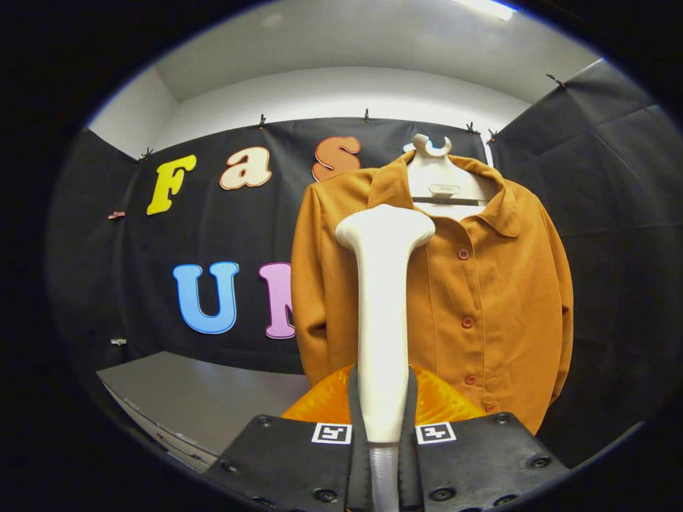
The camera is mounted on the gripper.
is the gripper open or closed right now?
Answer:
closed around a white handle
Give me the depth of pixel (x=361, y=207). Answer in inches. Tell me briefly.
Answer:
Approximately 11.8 inches.
Depth of the shirt at pixel (x=486, y=284) from the viewer in inches? Answer in a sentence.
Answer:
The depth is 10.0 inches.
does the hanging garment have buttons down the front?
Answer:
yes, it does
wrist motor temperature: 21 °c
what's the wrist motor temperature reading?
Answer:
21 °c
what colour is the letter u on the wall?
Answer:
the letter u is blue.
